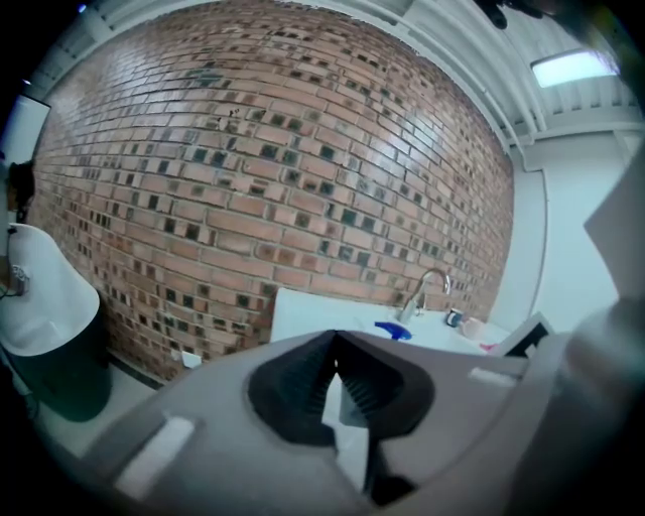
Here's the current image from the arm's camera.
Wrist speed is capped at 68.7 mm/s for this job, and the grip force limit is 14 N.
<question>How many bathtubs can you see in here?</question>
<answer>One</answer>
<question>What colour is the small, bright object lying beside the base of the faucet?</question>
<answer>Blue</answer>
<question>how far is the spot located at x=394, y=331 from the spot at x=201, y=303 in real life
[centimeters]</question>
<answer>57.1 cm</answer>
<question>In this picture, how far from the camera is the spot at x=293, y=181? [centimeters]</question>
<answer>42.5 cm</answer>
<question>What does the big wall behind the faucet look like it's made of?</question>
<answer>Brick</answer>
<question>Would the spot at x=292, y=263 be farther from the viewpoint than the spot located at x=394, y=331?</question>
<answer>Yes</answer>
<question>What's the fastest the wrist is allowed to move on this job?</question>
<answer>The wrist speed is capped at 68.7 mm/s.</answer>
